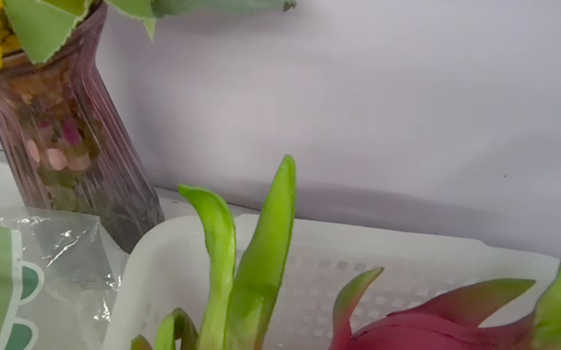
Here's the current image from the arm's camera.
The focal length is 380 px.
The surface at (354,89) appears at a camera distance of 0.273 metres.
The scene depth at the surface at (78,190) is 0.213 metres.
The z-distance from the camera to the surface at (148,117) is 0.311 metres.
